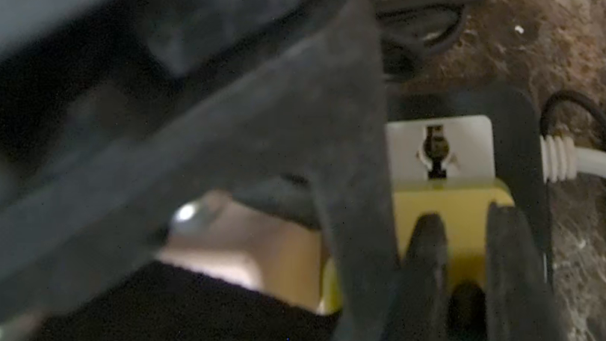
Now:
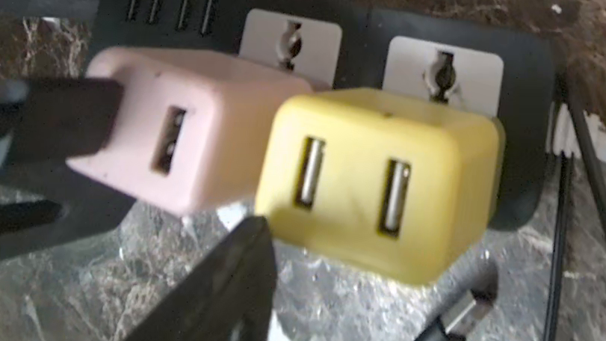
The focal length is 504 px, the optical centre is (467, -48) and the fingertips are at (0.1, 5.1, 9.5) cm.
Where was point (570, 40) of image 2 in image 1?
[533, 55]
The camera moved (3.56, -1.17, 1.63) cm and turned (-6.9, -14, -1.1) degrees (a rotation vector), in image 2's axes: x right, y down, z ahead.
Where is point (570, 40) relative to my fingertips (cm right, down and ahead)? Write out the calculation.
Match in image 1: (533, 55)
Lens distortion: small
Without the rotation = (533, 55) rotated by (6.9, 14, 1.1) degrees = (661, 0)
Disparity in x = 661 - 570 = 91 px
Pixels from centre = 661 - 467 = 194 px
Depth = (focal length * move right - pixels from centre * move ahead) / disparity = (504 * 3.56 - 194 * 1.63) / 91 = (1794.24 - 316.22) / 91 = 1478.02 / 91 = 16.2 cm
Right of the camera: about 3.3 cm
Down from the camera: about 2.6 cm
Offset = (right, down, depth) - fingertips = (3.3, 2.6, 16.2) - (0.1, 5.1, 9.5) = (3.2, -2.5, 6.7) cm
Between the fingers? no
